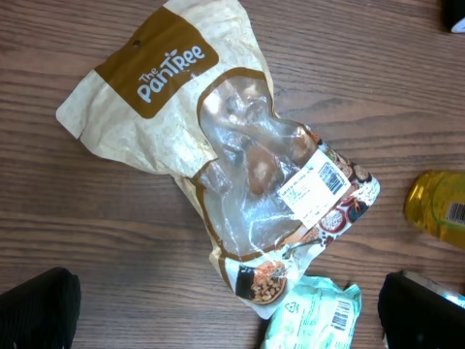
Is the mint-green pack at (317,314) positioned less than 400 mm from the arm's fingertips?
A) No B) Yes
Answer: B
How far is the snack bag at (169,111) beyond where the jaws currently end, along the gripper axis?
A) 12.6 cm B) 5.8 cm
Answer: A
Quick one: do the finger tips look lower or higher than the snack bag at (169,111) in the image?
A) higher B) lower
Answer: B
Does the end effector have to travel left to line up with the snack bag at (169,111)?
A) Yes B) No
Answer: A
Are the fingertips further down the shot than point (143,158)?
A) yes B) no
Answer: A
